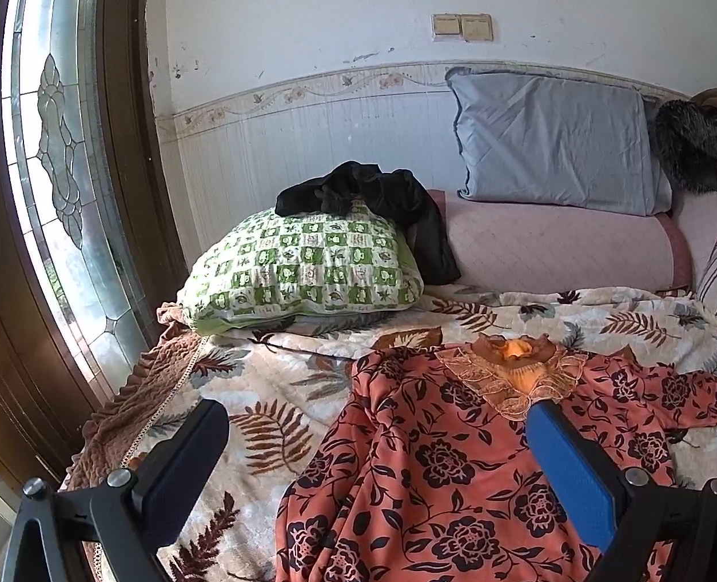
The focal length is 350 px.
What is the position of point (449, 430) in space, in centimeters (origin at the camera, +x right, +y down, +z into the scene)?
(12.6, 19.4, 45.0)

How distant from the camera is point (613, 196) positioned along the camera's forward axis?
0.730 m

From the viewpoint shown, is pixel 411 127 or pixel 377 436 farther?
pixel 411 127

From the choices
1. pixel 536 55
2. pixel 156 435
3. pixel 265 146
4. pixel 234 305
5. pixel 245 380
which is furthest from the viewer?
pixel 265 146

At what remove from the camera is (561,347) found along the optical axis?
0.562 m

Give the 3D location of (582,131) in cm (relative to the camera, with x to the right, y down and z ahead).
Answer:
(57.9, -42.6, 71.3)

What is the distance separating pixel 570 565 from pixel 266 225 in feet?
2.656

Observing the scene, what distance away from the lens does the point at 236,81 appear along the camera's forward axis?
96.3cm

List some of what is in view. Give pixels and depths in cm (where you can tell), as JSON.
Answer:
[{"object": "grey pillow", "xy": [554, 143], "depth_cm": 74.1}, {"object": "green checked pillow", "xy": [297, 269], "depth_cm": 68.0}, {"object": "glass door", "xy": [62, 137]}, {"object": "pink bolster", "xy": [560, 246], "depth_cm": 72.3}, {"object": "leaf-print bedspread", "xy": [274, 372], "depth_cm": 61.6}, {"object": "black garment", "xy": [377, 200], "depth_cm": 79.8}]

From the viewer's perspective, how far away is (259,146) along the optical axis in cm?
105.4

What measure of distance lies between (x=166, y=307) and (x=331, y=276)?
1.466ft

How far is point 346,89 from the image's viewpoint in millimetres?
917

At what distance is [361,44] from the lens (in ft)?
2.780

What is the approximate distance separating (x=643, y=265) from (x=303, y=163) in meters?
1.021

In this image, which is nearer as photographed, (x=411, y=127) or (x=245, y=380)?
(x=245, y=380)

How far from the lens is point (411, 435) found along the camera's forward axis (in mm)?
430

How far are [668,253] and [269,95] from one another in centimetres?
124.8

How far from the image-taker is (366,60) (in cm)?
86.6
